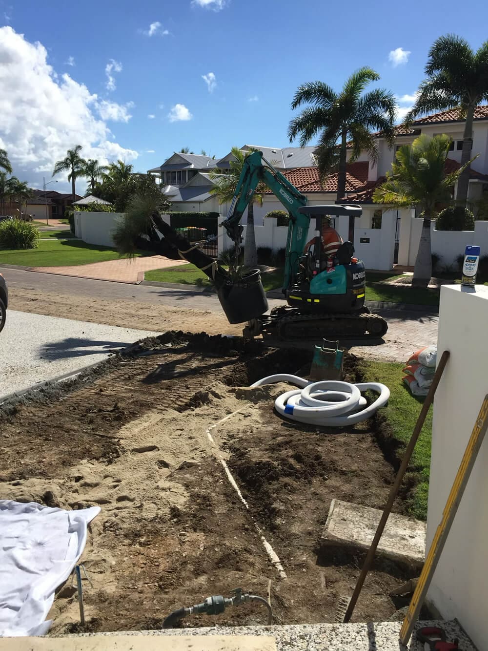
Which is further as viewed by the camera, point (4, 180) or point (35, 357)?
point (4, 180)

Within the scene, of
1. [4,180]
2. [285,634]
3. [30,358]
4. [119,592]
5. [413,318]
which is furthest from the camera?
[4,180]

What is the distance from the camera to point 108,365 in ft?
31.0

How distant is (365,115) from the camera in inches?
856

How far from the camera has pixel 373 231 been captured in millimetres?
21703

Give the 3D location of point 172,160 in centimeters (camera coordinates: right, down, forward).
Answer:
(-881, -2032, 6656)

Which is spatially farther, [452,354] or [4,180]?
[4,180]

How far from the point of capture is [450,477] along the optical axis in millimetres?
3404

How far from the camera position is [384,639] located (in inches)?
123

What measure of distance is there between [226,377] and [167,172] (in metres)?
61.4

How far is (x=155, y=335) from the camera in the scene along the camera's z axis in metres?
11.5

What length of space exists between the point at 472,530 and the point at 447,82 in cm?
2131

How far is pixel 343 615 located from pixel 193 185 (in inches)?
2200

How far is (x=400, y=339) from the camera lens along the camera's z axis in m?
11.6

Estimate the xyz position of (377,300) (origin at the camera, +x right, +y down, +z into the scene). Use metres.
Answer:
(3.98, -0.76, 16.12)

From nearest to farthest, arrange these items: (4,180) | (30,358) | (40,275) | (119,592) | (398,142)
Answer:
(119,592) → (30,358) → (40,275) → (398,142) → (4,180)

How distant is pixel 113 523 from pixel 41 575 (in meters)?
0.84

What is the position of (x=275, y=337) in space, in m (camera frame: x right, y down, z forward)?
(0.64, 0.25, 10.99)

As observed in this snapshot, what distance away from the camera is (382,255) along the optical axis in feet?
71.5

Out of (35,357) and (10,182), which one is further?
(10,182)

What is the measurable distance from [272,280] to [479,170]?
46.8 feet

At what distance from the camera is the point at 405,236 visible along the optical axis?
23422 millimetres

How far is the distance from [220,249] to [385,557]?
22.5 m
